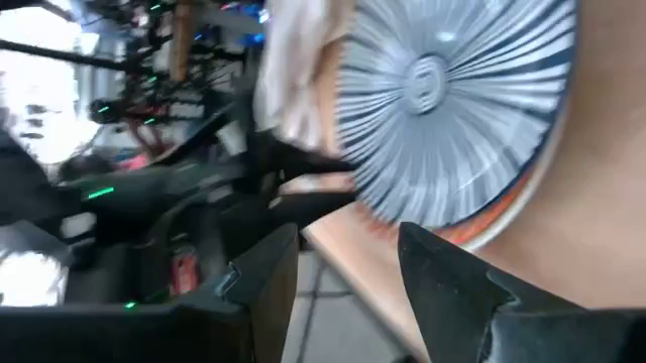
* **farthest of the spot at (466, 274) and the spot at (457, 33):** The spot at (457, 33)
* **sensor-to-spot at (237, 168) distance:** 24.4 centimetres
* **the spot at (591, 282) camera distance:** 16.6 centimetres
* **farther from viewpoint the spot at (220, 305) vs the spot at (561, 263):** The spot at (561, 263)
